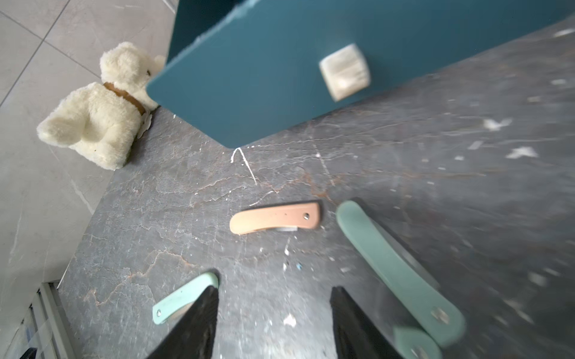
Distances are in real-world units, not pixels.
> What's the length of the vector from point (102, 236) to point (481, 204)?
52.3 centimeters
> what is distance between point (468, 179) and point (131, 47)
51.5 centimeters
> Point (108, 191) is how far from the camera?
42.0 centimeters
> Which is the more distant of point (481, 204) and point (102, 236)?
point (102, 236)
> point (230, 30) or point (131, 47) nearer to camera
point (230, 30)
